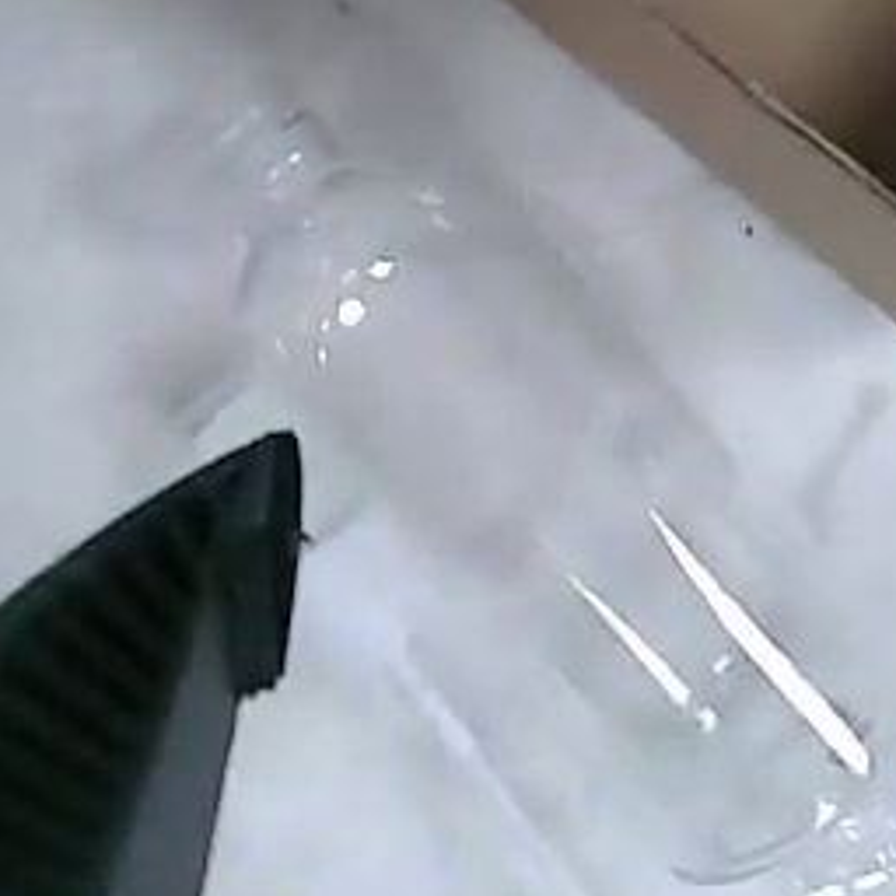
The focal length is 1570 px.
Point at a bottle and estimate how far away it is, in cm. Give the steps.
Position in the image: (617, 656)
Opposite edges: (299, 114), (755, 873)
Apparent size = √((755 − 299)² + (873 − 114)²) = 885 px
Actual size ≈ 12.3 cm
Distance = focal length × actual size ÷ apparent size = 1570 × 12.3 ÷ 885 = 21.8 cm
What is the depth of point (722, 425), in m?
0.220
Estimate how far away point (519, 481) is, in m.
0.219
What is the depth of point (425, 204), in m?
0.221
